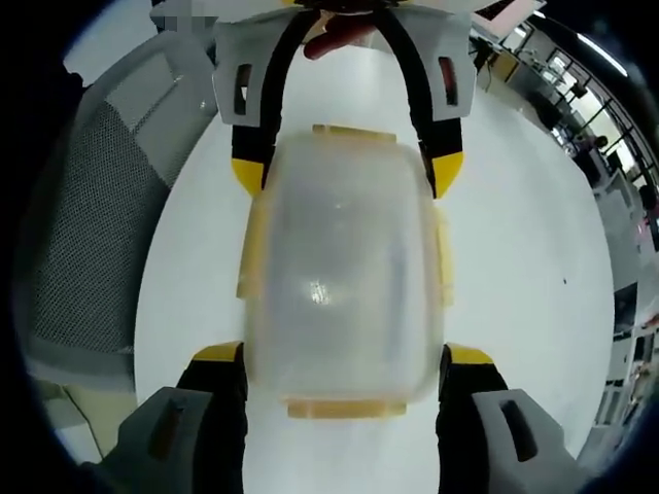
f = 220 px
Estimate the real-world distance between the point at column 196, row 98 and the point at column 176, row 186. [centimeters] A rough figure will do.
16 centimeters.
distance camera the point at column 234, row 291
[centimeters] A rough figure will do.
17 centimeters.
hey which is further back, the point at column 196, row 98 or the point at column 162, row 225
The point at column 196, row 98.
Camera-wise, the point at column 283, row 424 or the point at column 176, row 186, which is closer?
The point at column 283, row 424.
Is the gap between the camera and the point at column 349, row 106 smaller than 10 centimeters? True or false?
False.
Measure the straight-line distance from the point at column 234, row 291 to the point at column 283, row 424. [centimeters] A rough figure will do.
12 centimeters.
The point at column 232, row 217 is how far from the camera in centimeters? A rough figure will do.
19 centimeters.
